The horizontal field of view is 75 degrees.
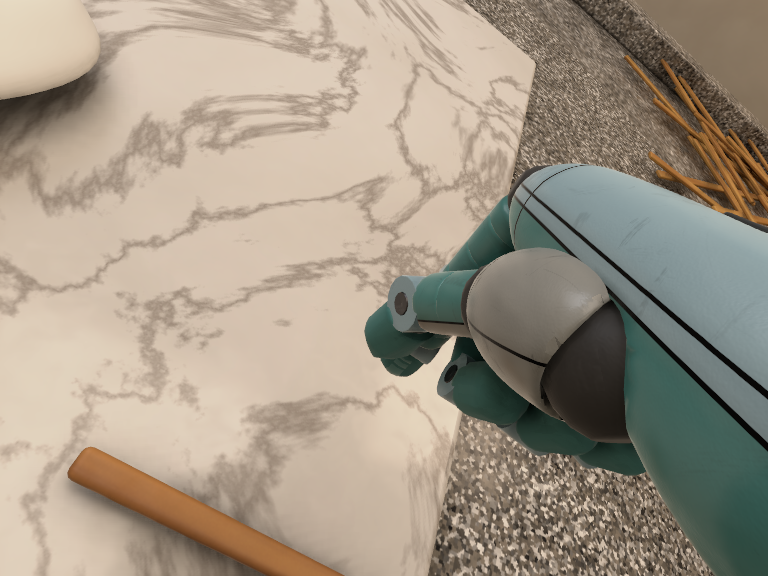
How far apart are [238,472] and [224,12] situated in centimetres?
49.1

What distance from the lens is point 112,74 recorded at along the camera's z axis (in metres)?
0.444

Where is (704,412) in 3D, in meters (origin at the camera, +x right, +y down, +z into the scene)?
(0.040, 0.016, 0.062)

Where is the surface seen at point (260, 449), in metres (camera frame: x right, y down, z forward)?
(-0.090, 0.118, 0.364)

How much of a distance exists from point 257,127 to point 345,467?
339 mm

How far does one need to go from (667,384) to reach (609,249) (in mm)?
30

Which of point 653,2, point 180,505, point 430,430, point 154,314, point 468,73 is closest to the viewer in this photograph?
point 180,505

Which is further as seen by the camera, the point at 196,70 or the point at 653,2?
the point at 653,2

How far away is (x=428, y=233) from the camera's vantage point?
566 mm

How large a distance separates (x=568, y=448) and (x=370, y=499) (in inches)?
11.02

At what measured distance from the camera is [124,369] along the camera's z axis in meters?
0.341

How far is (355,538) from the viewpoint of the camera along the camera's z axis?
370 mm

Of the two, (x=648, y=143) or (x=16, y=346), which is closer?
(x=16, y=346)

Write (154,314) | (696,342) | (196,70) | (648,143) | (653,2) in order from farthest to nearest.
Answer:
(653,2)
(648,143)
(196,70)
(154,314)
(696,342)

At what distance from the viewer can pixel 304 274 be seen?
453 mm

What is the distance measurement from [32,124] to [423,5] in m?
0.640

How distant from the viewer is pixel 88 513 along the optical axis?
11.66 inches

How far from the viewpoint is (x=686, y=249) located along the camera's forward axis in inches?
3.08

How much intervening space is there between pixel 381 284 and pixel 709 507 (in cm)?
43.8

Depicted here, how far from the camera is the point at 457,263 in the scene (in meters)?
0.168

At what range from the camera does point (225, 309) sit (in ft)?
1.308

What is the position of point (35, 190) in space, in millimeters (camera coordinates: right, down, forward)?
(-255, -71, 364)

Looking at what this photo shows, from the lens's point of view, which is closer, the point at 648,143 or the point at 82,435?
the point at 82,435
